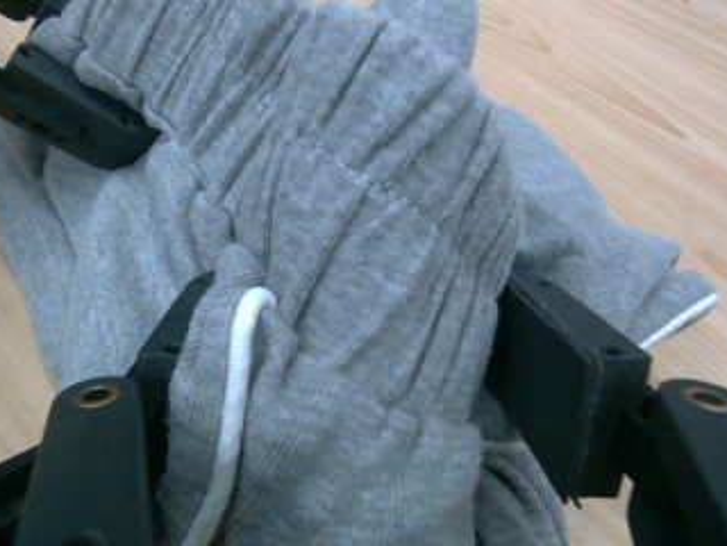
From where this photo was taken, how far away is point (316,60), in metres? Depth: 0.087 metres.
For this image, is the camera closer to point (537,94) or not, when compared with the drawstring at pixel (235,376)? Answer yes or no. no
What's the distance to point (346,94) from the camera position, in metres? It's roughly 0.084 metres from the lens.
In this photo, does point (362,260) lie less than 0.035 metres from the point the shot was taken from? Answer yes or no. no
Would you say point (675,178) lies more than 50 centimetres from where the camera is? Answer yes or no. no
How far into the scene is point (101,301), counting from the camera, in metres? About 0.107 metres from the camera.
